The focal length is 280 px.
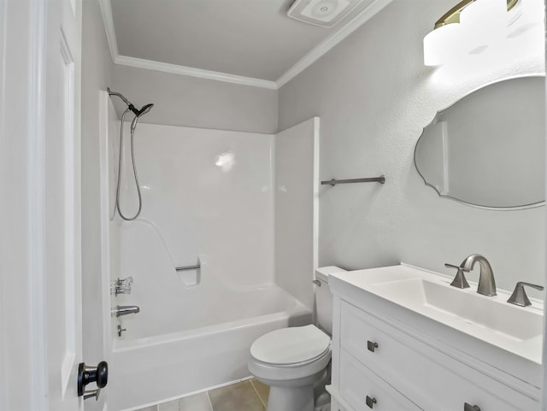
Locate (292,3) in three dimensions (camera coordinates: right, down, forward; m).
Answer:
(0.11, -1.20, 1.69)

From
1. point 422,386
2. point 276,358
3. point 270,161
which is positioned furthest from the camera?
point 270,161

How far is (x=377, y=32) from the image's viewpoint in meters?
1.70

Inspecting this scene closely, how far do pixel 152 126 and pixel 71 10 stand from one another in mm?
1986

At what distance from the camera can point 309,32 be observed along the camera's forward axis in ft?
6.60

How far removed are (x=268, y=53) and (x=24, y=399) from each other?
249 centimetres

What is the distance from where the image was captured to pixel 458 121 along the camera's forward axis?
1276 mm

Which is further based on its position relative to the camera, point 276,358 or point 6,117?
point 276,358

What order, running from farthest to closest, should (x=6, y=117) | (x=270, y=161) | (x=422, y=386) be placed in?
1. (x=270, y=161)
2. (x=422, y=386)
3. (x=6, y=117)

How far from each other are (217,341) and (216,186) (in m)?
1.37

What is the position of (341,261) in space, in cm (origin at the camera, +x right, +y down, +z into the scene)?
(49, 40, 203)

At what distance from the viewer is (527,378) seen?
67cm

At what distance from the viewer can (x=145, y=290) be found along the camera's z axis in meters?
2.41

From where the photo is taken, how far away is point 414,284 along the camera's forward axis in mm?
1308

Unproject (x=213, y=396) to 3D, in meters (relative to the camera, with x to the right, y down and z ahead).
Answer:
(-0.42, 1.32, 1.96)

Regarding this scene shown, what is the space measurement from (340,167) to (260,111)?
1311 millimetres

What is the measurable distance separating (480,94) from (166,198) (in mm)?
2329

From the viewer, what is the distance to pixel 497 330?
1.02 meters

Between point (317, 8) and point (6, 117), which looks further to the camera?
point (317, 8)

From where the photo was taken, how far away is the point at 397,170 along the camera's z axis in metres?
1.57

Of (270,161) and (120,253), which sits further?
(270,161)

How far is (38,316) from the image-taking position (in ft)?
1.20

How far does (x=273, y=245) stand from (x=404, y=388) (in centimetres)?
207
